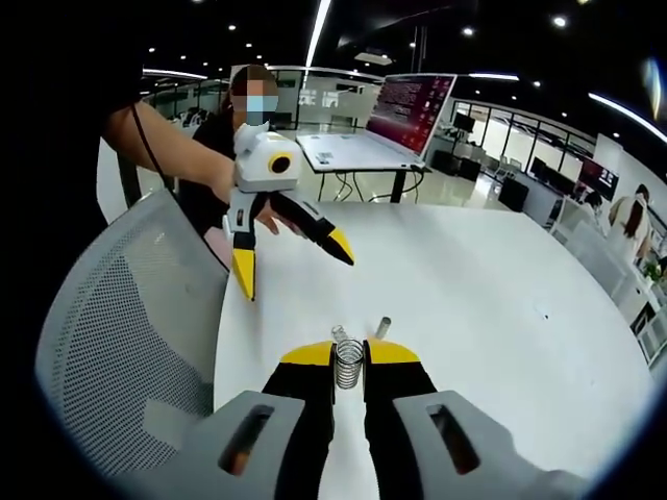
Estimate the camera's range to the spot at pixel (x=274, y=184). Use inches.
About 9.6 inches from the camera.
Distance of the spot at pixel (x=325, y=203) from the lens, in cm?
Roughly 58.9 centimeters.
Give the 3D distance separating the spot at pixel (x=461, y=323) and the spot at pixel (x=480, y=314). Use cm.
Straight line: 5.5 centimeters.
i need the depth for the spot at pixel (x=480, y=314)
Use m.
About 0.315 meters.
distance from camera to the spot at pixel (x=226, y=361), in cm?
The depth is 21.3 centimeters.
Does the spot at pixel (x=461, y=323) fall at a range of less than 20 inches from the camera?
yes
